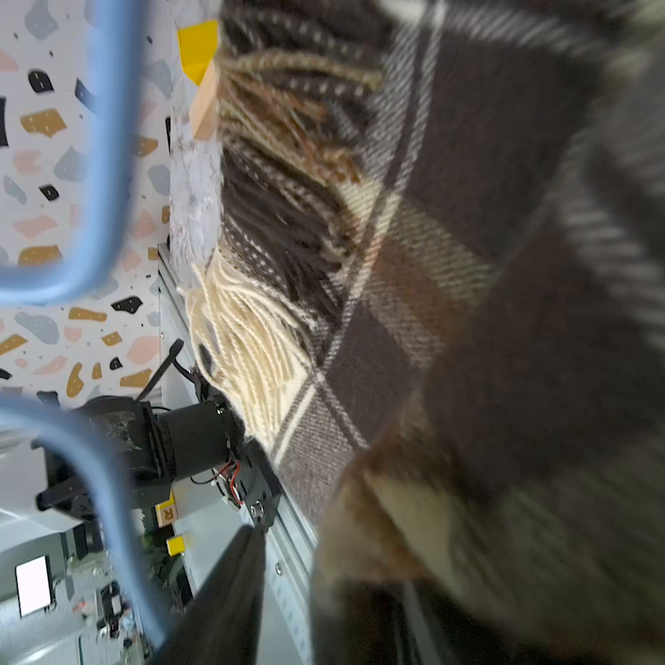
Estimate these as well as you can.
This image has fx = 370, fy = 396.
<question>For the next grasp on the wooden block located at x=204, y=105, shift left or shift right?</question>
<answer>left</answer>
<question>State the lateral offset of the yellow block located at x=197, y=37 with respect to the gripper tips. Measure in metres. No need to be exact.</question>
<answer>left 0.11 m</answer>
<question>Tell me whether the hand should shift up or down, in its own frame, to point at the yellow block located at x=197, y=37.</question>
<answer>up</answer>
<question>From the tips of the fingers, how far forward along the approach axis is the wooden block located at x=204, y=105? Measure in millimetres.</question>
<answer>289 mm</answer>
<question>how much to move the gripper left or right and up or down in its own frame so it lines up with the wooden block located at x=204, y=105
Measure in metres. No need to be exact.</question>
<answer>left 0.10 m, up 0.11 m</answer>
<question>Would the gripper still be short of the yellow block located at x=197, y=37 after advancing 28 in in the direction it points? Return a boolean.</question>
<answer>false</answer>
